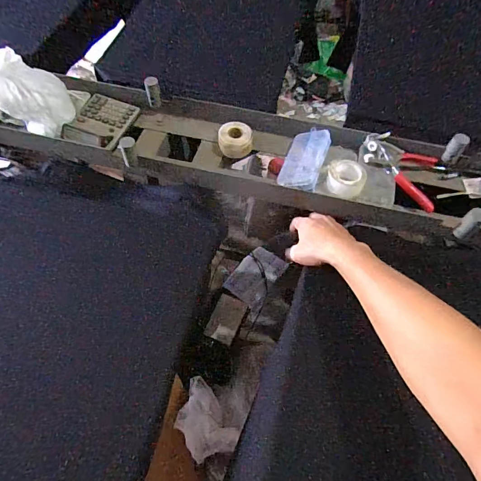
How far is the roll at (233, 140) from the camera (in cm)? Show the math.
Endpoints: (235, 121), (235, 159)
True size ≈ 7.2 cm
Size in the image = 159 − 121 = 38 px
Focal length ≈ 360 px
Distance from the camera = focal length × true size / size in the image = 360 × 7.2 / 38 = 68.2 cm
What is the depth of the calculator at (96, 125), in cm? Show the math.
Endpoints: (61, 138), (140, 109)
True size ≈ 16.1 cm
Size in the image = √((140 − 61)² + (138 − 109)²) = 84 px
Distance from the camera = focal length × true size / size in the image = 360 × 16.1 / 84 = 69.0 cm
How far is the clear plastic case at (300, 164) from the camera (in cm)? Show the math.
Endpoints: (315, 128), (293, 188)
True size ≈ 11.3 cm
Size in the image = √((315 − 293)² + (188 − 128)²) = 64 px
Distance from the camera = focal length × true size / size in the image = 360 × 11.3 / 64 = 63.6 cm
